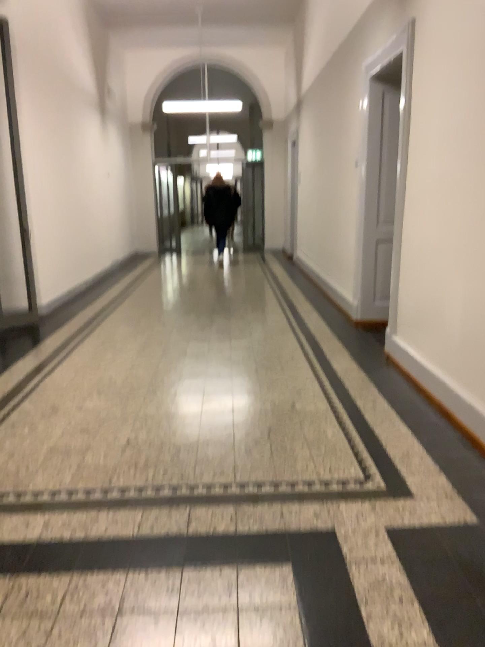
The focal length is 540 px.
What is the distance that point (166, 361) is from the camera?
4.44 metres

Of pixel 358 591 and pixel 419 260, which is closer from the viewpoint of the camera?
pixel 358 591

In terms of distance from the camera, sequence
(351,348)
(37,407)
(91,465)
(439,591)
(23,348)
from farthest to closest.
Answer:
(23,348) > (351,348) > (37,407) > (91,465) > (439,591)

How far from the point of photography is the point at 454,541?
2080 mm

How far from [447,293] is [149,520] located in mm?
2148

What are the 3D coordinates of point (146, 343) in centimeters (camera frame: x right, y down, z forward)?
(-88, 25, 498)

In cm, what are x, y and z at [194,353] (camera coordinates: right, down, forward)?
(-40, 32, 462)

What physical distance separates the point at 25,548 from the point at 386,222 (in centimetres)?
383

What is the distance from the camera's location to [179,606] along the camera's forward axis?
1773 mm

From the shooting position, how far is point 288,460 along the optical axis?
2746mm

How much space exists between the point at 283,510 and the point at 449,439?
113 centimetres

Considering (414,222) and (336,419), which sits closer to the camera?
(336,419)

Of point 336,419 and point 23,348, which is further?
point 23,348

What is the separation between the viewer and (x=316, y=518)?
2.24 meters

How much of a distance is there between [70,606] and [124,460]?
3.35 feet

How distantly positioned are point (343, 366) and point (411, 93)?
202cm

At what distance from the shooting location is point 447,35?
3188mm

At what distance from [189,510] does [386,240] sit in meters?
3.33

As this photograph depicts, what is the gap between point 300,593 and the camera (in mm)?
1814

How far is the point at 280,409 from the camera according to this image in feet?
11.1

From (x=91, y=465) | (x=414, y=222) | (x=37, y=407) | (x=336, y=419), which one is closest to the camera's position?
(x=91, y=465)

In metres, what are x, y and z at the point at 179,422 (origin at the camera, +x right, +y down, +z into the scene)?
(-0.37, 0.63, 3.23)

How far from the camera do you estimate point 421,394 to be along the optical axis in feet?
11.7
